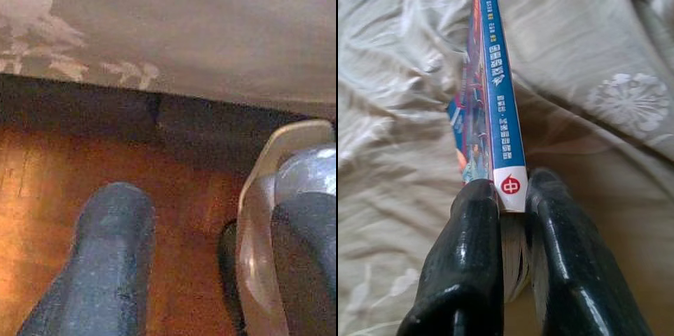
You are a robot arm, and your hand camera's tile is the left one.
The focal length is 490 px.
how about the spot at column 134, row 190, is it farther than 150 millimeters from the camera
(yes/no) No.
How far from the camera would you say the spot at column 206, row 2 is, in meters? 0.208 meters.
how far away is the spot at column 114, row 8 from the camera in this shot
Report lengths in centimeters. 21.8 centimeters.
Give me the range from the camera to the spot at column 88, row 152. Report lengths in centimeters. 63.5 centimeters.
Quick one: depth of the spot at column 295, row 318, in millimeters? 90 millimeters.
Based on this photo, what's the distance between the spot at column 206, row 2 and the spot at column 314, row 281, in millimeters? 160 millimeters.
